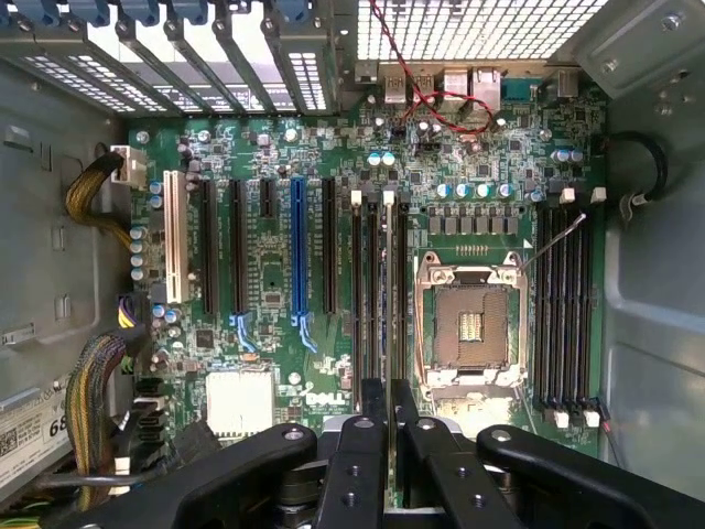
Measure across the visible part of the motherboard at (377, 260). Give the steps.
True size ≈ 31.9 cm
Endpoints: (132, 253), (603, 268)
Size in the image = √((603 − 132)² + (268 − 253)²) = 471 px
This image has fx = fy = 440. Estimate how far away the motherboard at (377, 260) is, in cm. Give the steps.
Distance from the camera = focal length × true size ÷ size in the image = 440 × 31.9 ÷ 471 = 29.8 cm
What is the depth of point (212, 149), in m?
0.29
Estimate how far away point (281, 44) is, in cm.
18.5
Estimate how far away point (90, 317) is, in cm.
26.2
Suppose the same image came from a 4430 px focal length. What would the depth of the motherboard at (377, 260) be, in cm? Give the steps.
Distance from the camera = focal length × true size ÷ size in the image = 4430 × 31.9 ÷ 471 = 300.0 cm
